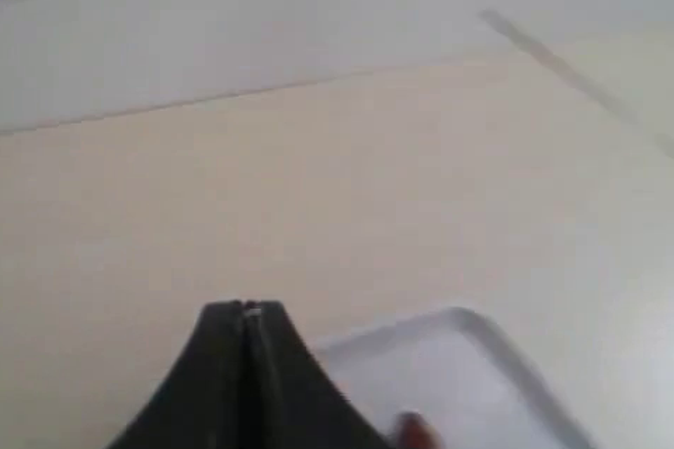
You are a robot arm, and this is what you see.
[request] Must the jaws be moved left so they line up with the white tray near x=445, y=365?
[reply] no
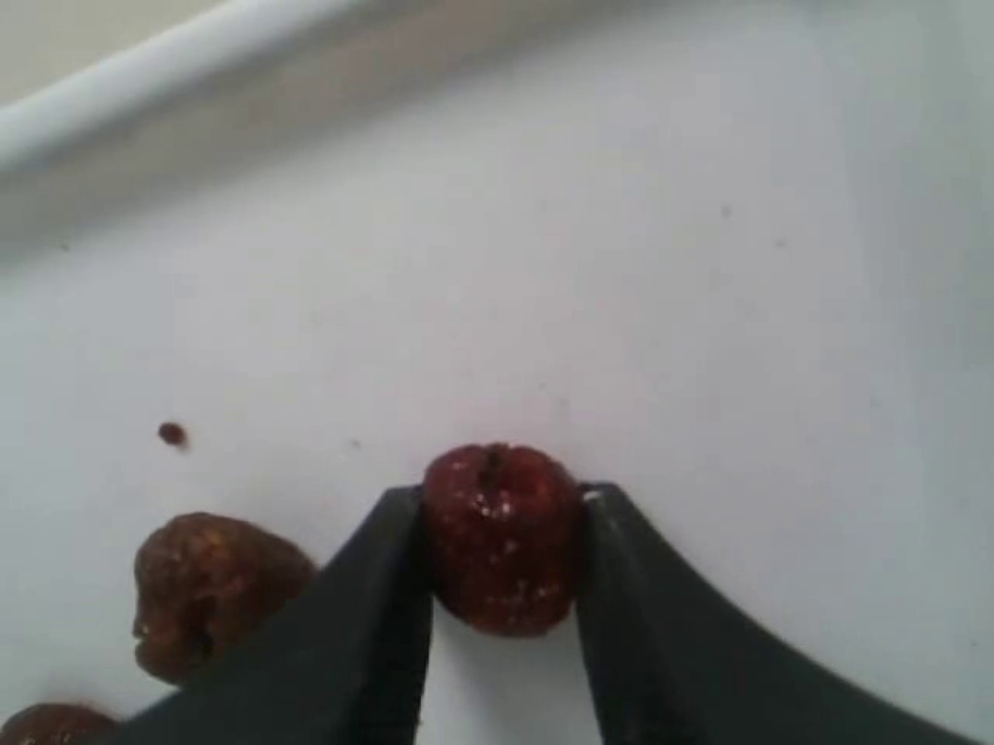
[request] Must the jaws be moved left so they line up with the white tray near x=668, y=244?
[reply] no
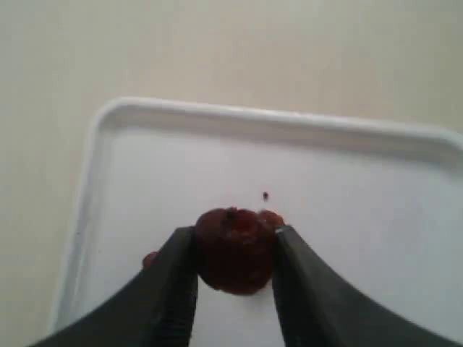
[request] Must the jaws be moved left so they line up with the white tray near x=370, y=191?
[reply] no
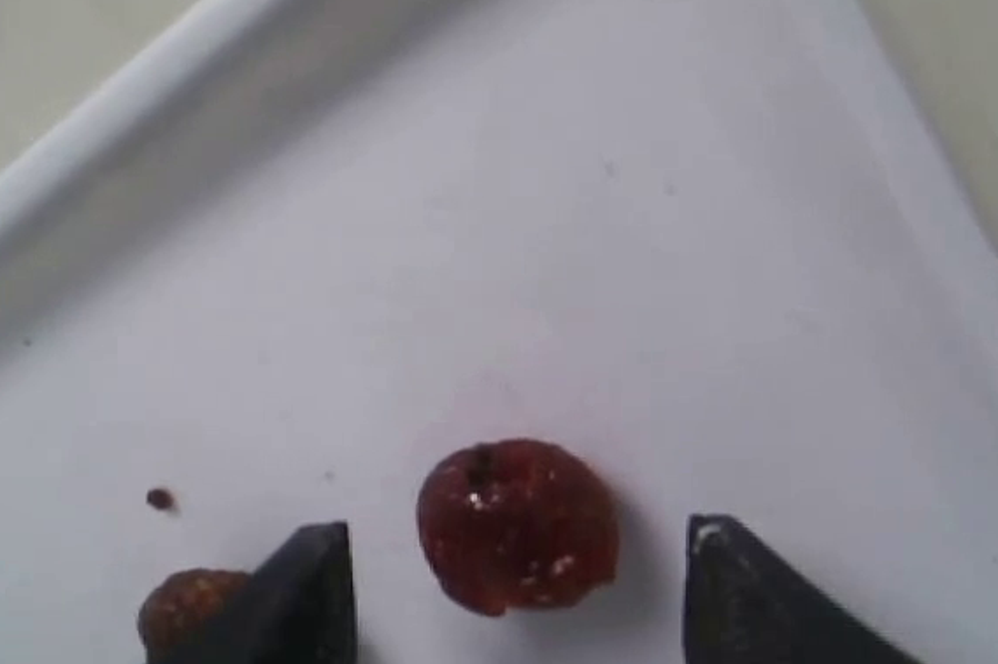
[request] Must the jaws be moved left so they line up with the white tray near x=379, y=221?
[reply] yes
